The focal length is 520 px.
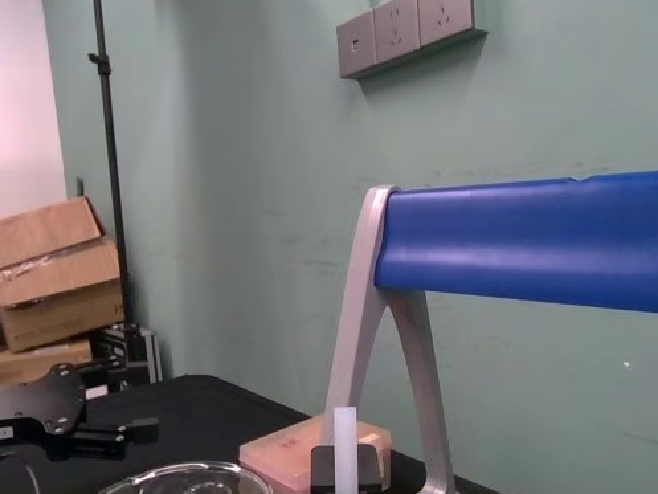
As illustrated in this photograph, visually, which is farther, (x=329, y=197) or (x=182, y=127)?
(x=182, y=127)

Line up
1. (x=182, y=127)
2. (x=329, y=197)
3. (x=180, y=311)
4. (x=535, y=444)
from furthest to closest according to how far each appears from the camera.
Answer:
(x=180, y=311)
(x=182, y=127)
(x=329, y=197)
(x=535, y=444)

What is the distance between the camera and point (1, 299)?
1.558 metres

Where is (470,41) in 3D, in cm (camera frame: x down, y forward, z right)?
(-28.6, 75.0, 19.7)

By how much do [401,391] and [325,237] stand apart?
0.329 metres

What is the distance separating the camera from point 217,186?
1338 mm

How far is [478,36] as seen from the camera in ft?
2.417

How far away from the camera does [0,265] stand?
1.597 meters

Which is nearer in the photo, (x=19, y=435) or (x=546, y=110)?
(x=19, y=435)

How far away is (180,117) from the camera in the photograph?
57.09 inches

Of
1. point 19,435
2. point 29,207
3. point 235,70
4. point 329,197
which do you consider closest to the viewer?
point 19,435

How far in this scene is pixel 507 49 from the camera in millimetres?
711

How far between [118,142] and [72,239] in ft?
1.260

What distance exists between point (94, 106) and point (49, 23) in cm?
63.0

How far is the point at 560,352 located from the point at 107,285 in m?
1.515

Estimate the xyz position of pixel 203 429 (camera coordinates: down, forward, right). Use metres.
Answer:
(0.228, 0.631, -0.157)

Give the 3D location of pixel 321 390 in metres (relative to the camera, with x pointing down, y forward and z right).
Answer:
(0.306, 1.098, -0.018)

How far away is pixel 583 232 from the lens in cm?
27.1

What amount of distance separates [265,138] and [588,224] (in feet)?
3.124

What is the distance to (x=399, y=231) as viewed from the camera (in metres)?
0.361

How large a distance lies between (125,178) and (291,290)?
3.266ft

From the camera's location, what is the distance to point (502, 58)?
2.359ft

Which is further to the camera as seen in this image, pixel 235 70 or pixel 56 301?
pixel 56 301
